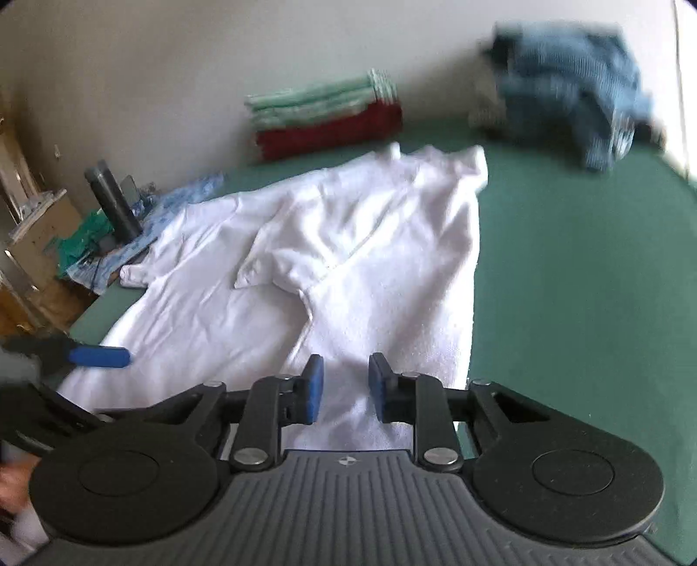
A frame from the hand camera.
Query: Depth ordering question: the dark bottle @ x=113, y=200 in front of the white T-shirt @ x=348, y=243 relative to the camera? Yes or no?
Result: No
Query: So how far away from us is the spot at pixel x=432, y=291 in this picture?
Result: 0.199 metres
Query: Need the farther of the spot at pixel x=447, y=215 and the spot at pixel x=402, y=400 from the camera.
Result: The spot at pixel x=447, y=215
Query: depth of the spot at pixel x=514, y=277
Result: 0.197 metres
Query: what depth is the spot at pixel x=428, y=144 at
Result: 0.464 metres
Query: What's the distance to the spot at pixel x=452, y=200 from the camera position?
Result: 0.267 metres
